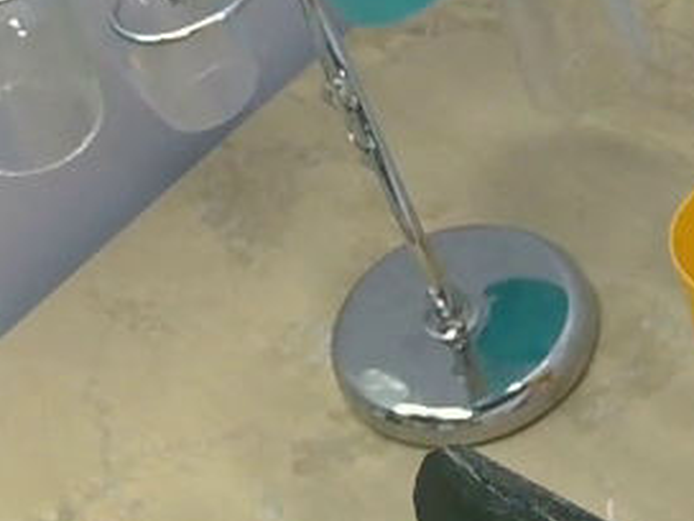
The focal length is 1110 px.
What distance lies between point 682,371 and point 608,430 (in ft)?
0.16

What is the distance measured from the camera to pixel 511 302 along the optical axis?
25.51 inches

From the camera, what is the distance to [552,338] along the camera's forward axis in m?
0.62

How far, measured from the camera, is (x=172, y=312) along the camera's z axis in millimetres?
761

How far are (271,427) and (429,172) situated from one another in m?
0.21

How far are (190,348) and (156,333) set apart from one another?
0.105ft

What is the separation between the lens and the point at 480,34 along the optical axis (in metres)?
0.84

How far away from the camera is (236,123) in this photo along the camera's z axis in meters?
0.88

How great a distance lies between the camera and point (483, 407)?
0.61m

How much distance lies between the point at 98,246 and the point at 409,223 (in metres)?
0.38

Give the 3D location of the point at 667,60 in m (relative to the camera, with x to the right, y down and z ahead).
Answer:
(0.193, -0.123, 0.767)

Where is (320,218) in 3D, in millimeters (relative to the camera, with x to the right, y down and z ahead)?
(-22, -28, 773)

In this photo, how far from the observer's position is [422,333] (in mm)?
652

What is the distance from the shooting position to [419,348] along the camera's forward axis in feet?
2.13

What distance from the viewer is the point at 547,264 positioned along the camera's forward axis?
658 millimetres

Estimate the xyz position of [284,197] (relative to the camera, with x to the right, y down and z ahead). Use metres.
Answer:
(-0.047, -0.043, 0.798)
